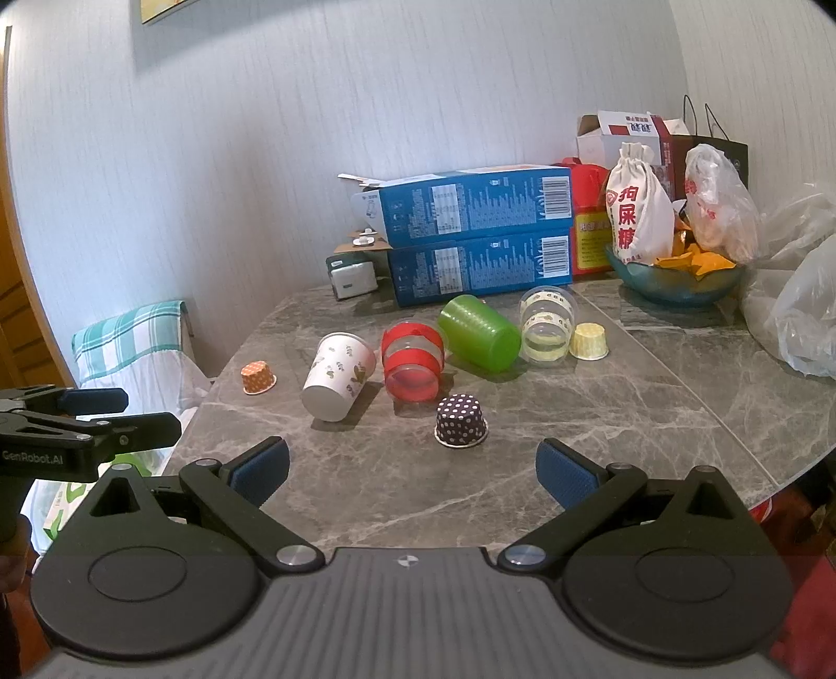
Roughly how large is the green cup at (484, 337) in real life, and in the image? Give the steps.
Real size ≈ 10.0 cm
Edges: (441, 310), (515, 358)
Size in pixels = √((515 - 441)² + (358 - 310)²) = 88 px
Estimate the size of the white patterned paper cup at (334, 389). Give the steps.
Real size ≈ 9.9 cm
Edges: (323, 420), (355, 335)
Size in pixels = √((355 - 323)² + (420 - 335)²) = 91 px
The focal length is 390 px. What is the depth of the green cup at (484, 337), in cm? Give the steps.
Depth = focal length × real size / size in pixels = 390 × 10.0 / 88 = 44.3 cm
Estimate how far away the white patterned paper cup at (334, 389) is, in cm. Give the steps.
Depth = focal length × real size / size in pixels = 390 × 9.9 / 91 = 42.4 cm
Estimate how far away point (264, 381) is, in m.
0.484
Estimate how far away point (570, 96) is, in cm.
71.9
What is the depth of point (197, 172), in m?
0.753
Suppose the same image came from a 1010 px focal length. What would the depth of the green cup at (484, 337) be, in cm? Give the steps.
Depth = focal length × real size / size in pixels = 1010 × 10.0 / 88 = 114.8 cm
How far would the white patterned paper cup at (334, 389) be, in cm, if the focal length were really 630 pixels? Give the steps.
Depth = focal length × real size / size in pixels = 630 × 9.9 / 91 = 68.5 cm
